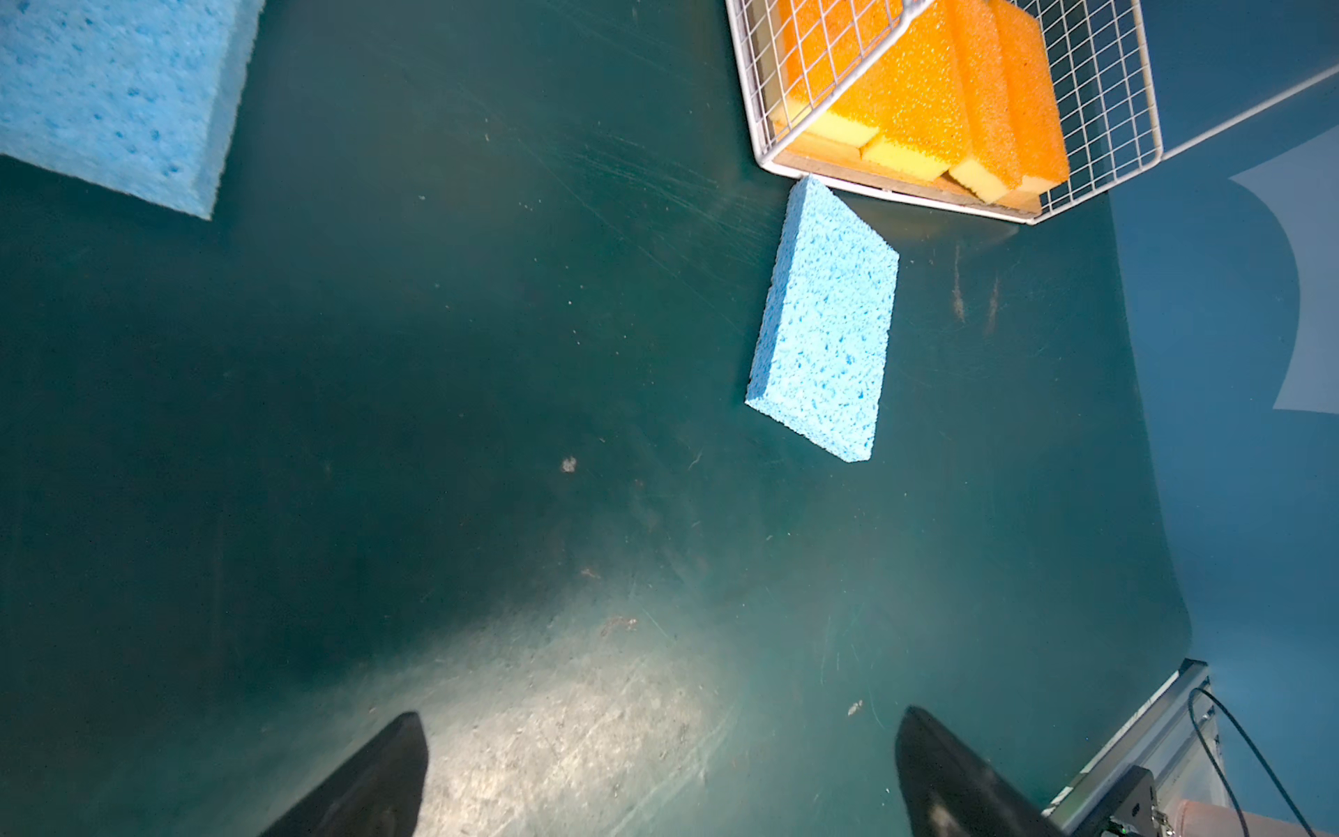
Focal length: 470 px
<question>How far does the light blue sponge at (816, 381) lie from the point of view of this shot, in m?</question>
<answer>It's about 0.227 m away.</answer>
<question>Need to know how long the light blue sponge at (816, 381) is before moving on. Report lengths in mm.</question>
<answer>118 mm or so.</answer>
